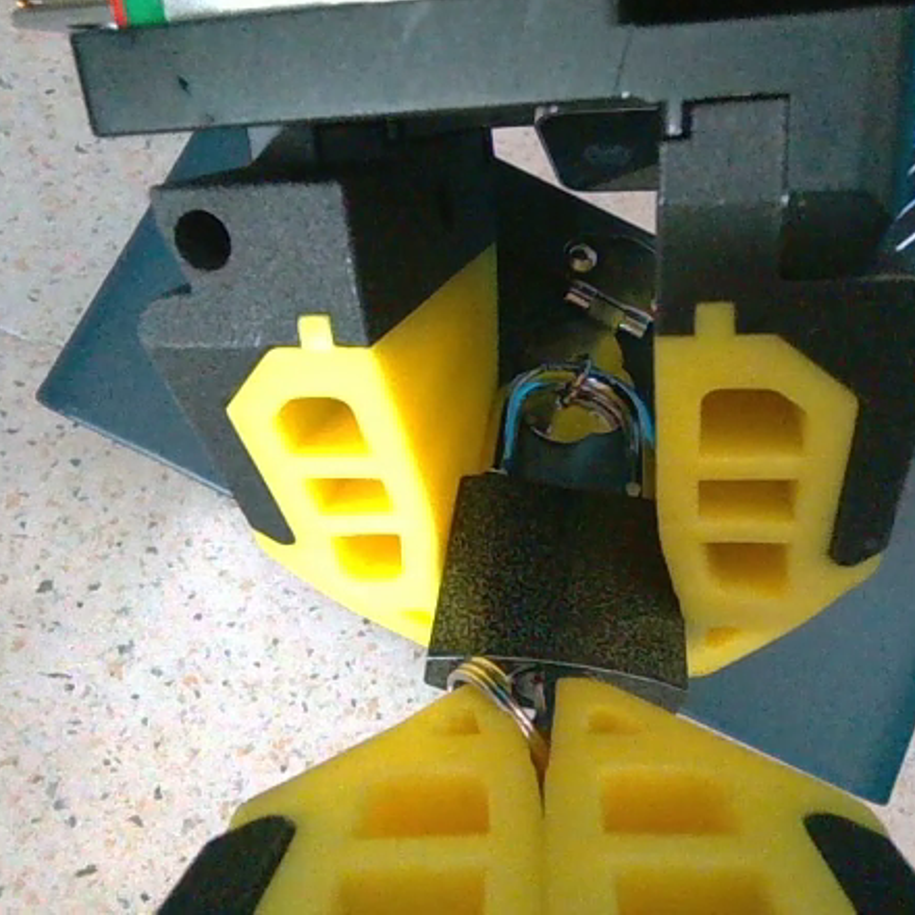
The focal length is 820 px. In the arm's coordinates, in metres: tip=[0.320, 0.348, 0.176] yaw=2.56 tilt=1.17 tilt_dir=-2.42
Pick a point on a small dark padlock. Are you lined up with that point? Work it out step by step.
Small dark padlock: pixel (562, 585)
Going straight down, the gripper lands at: (212, 887)
Gap right in the image ≈ 0.001 m
Gap up in the image ≈ 0.016 m
Image right, in the arm's axes = (cos(yaw), sin(yaw)) = (cos(2.56), sin(2.56)) = (-0.836, 0.549)
Image up, in the arm's axes = (-sin(yaw), cos(yaw)) = (-0.549, -0.836)
Move = gap right × image right + gap up × image up = 0.001 × (-0.836, 0.549) + 0.016 × (-0.549, -0.836) = (-0.010, -0.013) m
New position = tip + move = (0.320, 0.348) + (-0.010, -0.013) = (0.310, 0.335) m
Distance to move = √((-0.010)² + (-0.013)²) = 0.016 m
Lined up (within 0.02 m)? 0.016 < 0.02, so yes
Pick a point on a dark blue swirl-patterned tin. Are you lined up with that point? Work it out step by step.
Dark blue swirl-patterned tin: pixel (125, 362)
Going straight down, the gripper lands at: (212, 887)
Gap right in the image ≈ -0.055 m
Gap up in the image ≈ 0.064 m
Image right, in the arm's axes = (cos(yaw), sin(yaw)) = (cos(2.56), sin(2.56)) = (-0.836, 0.549)
Image up, in the arm's axes = (-sin(yaw), cos(yaw)) = (-0.549, -0.836)
Move = gap right × image right + gap up × image up = -0.055 × (-0.836, 0.549) + 0.064 × (-0.549, -0.836) = (0.011, -0.084) m
New position = tip + move = (0.320, 0.348) + (0.011, -0.084) = (0.331, 0.264) m
Distance to move = √(0.011² + (-0.084)²) = 0.085 m
Lined up (within 0.02 m)? 0.085 ≥ 0.02, so no
